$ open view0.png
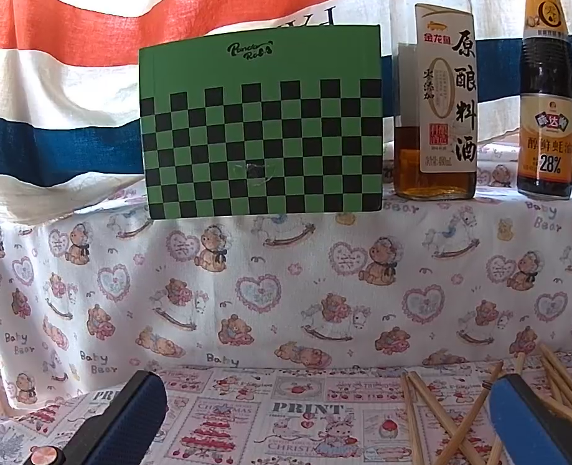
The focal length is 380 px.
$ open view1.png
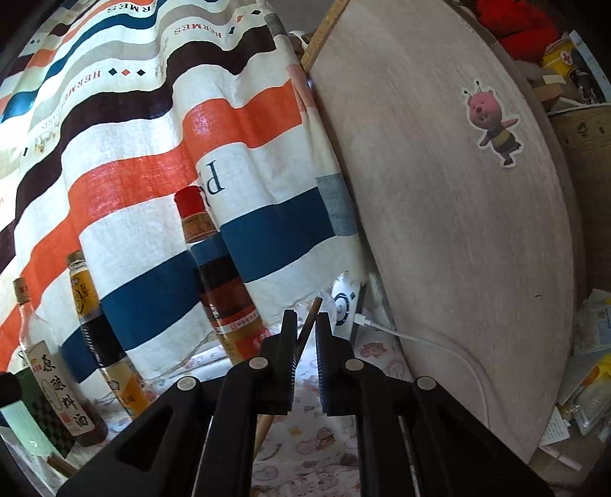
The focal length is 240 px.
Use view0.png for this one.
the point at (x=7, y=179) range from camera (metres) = 0.299
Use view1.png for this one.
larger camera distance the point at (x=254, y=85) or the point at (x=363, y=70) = point at (x=254, y=85)
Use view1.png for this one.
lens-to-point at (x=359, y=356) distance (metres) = 0.251
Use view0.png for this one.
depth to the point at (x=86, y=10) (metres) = 0.304
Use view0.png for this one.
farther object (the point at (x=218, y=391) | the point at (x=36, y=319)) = point at (x=36, y=319)
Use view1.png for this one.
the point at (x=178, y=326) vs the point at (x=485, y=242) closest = point at (x=485, y=242)
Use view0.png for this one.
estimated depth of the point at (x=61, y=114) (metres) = 0.299
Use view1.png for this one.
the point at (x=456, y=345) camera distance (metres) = 0.169
